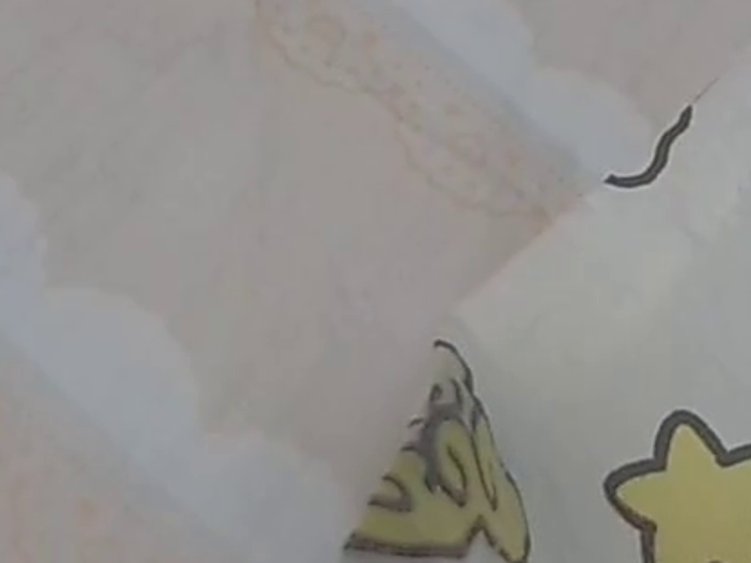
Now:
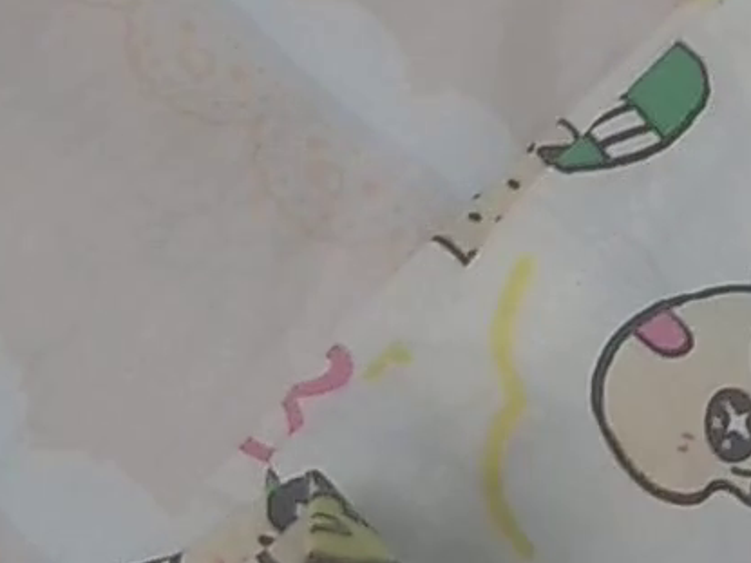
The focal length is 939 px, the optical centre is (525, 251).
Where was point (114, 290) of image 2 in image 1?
out of view
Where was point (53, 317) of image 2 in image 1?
out of view
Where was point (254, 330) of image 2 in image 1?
out of view
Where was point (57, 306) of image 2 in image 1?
out of view
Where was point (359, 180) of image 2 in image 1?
out of view
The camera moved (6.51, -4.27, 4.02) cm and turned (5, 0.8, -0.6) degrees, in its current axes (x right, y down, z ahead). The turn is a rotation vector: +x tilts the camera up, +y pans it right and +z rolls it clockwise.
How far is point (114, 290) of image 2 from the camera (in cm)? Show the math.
Same point in image 1: out of view, so can't triangulate
Depth by eye ≈ 12.4 cm
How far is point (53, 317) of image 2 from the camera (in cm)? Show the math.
Same point in image 1: out of view, so can't triangulate
Depth by eye ≈ 12.0 cm
